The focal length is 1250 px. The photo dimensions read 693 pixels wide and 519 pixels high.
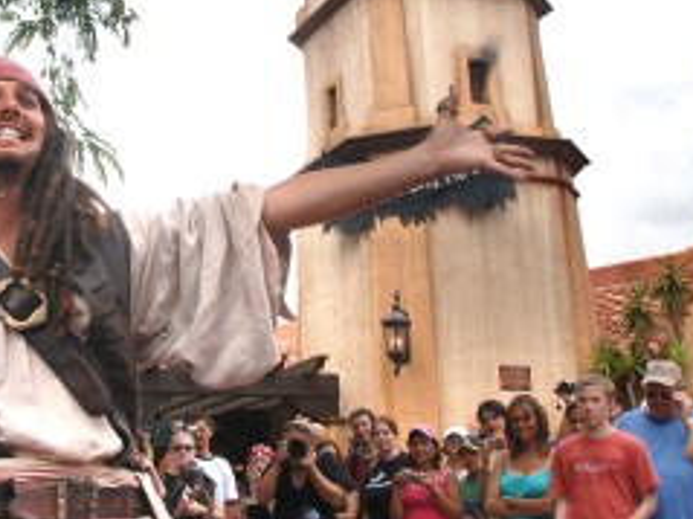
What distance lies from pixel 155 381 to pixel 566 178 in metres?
17.6

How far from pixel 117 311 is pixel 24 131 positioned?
1.29 feet

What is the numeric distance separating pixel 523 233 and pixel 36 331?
17.1 meters

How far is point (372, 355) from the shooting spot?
60.0ft

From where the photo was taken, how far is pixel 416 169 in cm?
220

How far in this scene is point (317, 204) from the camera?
90.9 inches

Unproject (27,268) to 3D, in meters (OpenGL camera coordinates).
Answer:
(-0.57, -0.02, -2.21)

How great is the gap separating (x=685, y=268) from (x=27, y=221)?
1820cm

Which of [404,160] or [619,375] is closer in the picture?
[404,160]

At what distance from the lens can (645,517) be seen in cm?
647

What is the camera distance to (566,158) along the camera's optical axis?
20078 millimetres

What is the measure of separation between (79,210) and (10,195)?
0.46ft

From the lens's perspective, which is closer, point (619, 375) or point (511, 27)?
point (619, 375)

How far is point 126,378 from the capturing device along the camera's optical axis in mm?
2250

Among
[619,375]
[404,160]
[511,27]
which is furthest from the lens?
[511,27]

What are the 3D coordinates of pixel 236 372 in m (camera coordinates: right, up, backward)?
(-0.21, -0.21, -2.36)

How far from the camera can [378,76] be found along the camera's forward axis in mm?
19591

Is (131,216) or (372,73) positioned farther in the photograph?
(372,73)

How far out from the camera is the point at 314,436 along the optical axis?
26.3 feet

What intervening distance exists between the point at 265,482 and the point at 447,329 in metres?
10.4

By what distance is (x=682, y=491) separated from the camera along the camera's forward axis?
6587 millimetres

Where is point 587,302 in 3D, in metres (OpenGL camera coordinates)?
(3.66, -0.67, -19.56)

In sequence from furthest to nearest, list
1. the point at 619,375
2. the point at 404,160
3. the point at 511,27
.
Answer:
the point at 511,27, the point at 619,375, the point at 404,160
